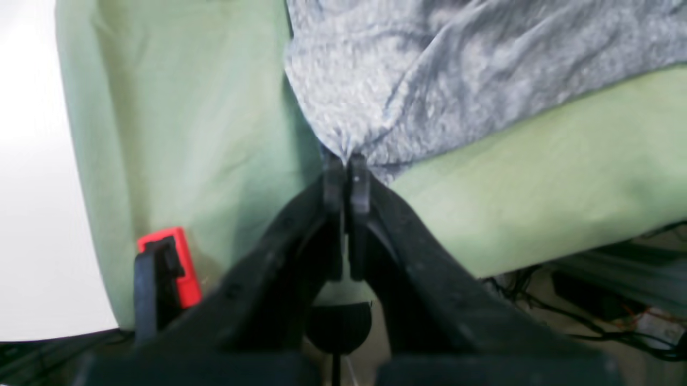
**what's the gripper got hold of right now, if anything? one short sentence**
It's pinching the edge of a grey cloth.

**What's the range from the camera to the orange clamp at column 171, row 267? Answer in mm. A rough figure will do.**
Around 190 millimetres.

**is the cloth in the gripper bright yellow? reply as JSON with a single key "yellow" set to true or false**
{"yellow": false}

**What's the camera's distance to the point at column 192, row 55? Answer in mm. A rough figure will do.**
Around 206 millimetres.

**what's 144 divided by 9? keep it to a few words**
16

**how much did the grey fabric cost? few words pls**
can't tell from the photo

